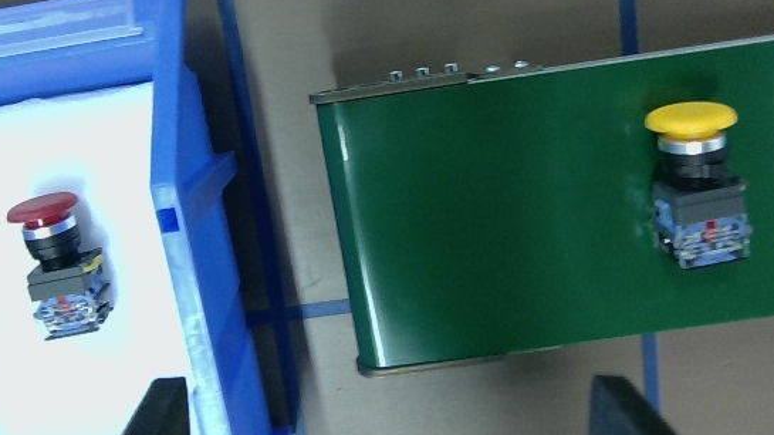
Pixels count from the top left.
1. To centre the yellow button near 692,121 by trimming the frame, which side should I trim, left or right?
Left.
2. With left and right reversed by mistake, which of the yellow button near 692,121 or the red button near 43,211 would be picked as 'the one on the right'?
The red button.
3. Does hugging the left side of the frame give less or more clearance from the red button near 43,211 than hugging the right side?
Less.
